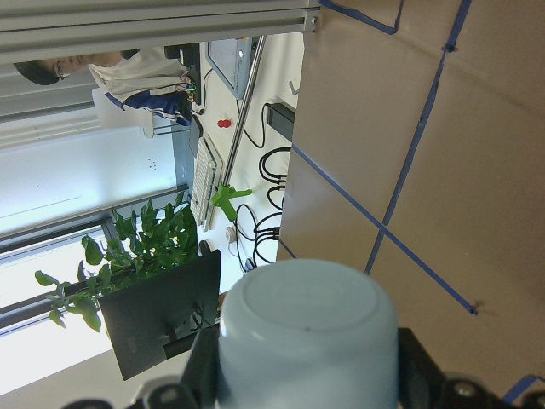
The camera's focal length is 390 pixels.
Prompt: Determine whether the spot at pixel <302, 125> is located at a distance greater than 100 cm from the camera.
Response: Nope.

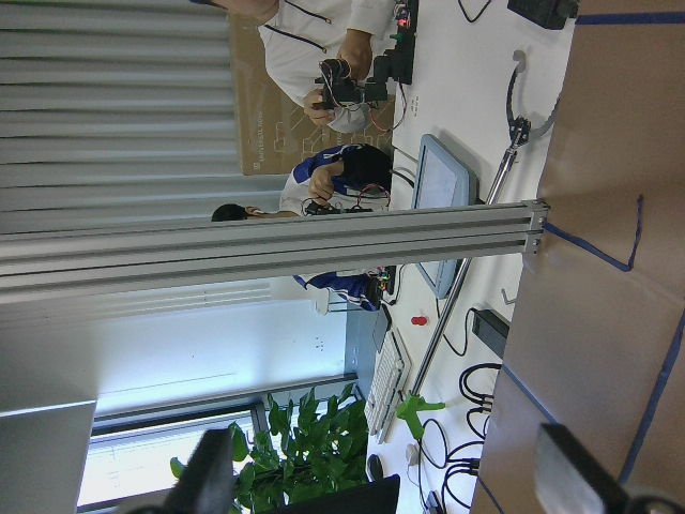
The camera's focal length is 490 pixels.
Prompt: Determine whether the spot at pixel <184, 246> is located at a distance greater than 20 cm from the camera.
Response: Yep.

